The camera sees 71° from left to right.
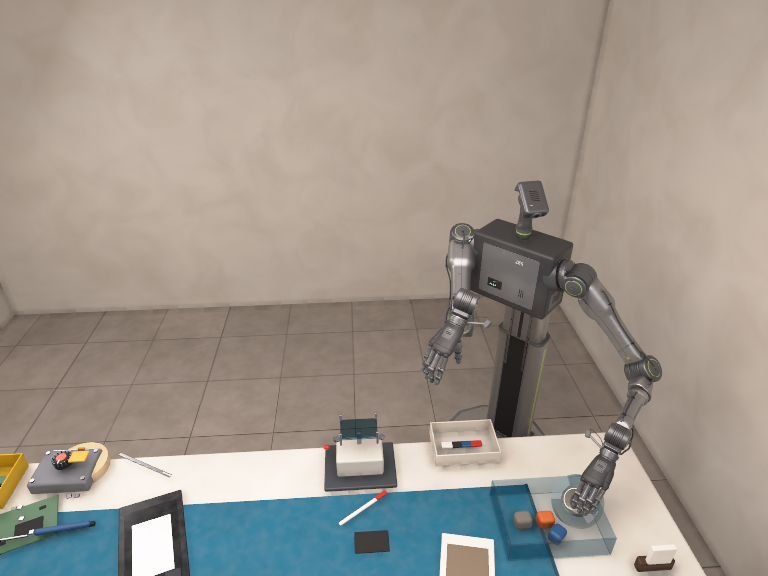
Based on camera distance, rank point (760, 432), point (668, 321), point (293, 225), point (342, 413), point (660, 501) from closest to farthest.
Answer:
point (660, 501)
point (760, 432)
point (668, 321)
point (342, 413)
point (293, 225)

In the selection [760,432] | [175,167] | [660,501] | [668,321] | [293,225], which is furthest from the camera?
[293,225]

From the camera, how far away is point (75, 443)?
3.24m

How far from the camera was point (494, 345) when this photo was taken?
4032 mm

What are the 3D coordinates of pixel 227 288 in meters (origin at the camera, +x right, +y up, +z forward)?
(-1.267, -0.004, 4.386)

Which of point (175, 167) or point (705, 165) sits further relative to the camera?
point (175, 167)

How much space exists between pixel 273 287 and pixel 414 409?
1641 mm

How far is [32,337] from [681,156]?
4533mm

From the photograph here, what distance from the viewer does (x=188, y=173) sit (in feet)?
12.68

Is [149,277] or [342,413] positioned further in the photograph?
[149,277]

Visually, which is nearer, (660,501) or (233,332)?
(660,501)

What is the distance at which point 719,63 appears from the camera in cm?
246.5

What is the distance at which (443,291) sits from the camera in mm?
4545

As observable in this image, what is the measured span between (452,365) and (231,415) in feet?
5.02

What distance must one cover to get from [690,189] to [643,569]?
5.987 feet

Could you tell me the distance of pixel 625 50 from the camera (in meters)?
3.28

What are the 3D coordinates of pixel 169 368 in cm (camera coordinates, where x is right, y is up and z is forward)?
(-151.1, -56.7, 381.6)

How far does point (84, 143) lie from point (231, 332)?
5.444 ft

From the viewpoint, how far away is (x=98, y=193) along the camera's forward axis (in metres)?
3.90

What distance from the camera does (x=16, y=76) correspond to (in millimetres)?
3455

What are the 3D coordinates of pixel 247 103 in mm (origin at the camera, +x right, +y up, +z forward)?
(-917, 1239, 3638)

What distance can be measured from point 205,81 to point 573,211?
278.9 centimetres

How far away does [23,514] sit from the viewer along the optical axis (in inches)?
77.25
